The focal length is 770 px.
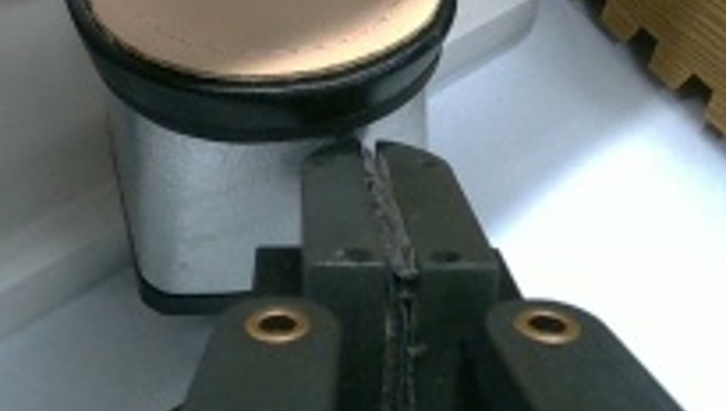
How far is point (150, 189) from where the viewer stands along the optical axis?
0.10 metres

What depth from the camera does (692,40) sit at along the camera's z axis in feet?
0.57

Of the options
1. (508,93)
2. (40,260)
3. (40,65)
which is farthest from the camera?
(508,93)

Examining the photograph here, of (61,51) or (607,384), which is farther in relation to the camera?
(61,51)

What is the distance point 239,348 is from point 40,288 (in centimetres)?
7.7

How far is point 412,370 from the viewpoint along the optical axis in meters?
0.08

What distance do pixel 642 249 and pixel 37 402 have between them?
0.12 metres

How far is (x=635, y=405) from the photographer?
6.6 centimetres

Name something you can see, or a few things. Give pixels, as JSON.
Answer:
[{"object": "silver block-heel sandal", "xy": [253, 8]}]

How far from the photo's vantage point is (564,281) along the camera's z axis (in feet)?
0.51

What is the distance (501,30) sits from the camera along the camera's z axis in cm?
18.5

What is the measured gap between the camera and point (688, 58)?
0.581ft

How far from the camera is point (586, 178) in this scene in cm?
17.2

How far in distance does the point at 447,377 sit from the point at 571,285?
0.08m

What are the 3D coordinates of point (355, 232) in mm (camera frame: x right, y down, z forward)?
(-1, 3, 86)

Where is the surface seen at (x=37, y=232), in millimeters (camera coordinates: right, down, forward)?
(-59, 5, 135)

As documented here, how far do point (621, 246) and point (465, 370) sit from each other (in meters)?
0.09

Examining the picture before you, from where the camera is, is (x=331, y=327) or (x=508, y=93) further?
(x=508, y=93)
